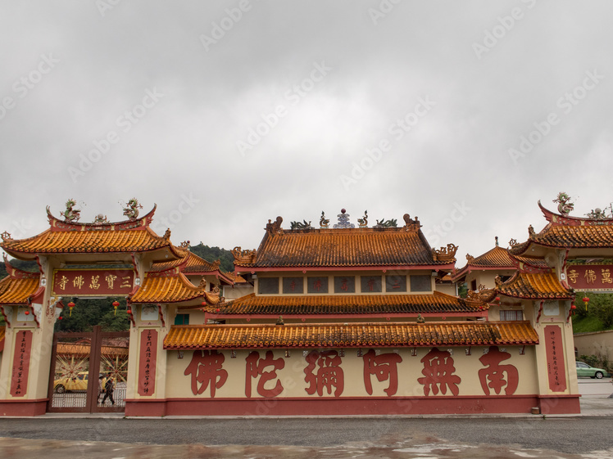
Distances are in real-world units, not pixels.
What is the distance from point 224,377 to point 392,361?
557 cm

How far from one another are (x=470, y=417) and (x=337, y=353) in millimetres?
4643

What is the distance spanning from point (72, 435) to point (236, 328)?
5824 mm

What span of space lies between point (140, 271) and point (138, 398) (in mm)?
4115

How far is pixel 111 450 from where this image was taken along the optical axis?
35.1 ft

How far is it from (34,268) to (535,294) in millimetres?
78707

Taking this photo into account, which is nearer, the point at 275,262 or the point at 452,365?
the point at 452,365

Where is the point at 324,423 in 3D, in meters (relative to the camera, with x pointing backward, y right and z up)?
(-14.55, 0.53, -5.69)

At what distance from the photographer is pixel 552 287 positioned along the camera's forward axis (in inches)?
623

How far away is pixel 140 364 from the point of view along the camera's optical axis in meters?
16.4

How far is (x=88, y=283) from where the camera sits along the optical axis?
1717cm

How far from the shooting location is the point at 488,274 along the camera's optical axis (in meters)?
30.7

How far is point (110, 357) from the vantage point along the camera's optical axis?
59.9 feet

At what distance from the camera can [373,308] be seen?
20.9m

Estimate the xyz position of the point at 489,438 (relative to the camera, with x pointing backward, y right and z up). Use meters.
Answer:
(-11.41, 4.28, -4.90)

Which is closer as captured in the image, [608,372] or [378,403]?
[378,403]

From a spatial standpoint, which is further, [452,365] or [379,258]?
[379,258]

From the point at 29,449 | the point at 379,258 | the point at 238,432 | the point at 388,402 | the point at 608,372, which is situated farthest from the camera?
the point at 608,372

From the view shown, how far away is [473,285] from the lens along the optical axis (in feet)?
106

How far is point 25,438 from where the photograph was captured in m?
12.5

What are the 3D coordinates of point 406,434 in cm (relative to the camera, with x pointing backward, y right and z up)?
(-1230, 249, -511)

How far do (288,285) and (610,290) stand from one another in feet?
43.3

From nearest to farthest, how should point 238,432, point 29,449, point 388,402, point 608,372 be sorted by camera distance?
point 29,449, point 238,432, point 388,402, point 608,372
